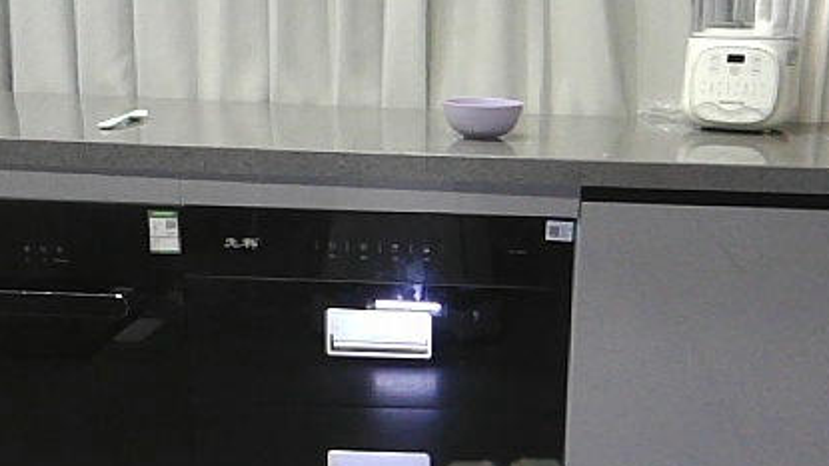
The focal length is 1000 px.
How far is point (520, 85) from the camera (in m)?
2.039
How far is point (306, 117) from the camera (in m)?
1.823
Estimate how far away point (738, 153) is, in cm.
154.7
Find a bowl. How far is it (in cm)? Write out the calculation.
Location: (474, 117)
Endpoints: (446, 118), (518, 118)
Size in the image = 518 - 446 = 72 px
Actual size ≈ 11.3 cm
Depth = focal length * actual size / size in the image = 1000 * 11.3 / 72 = 156.9 cm
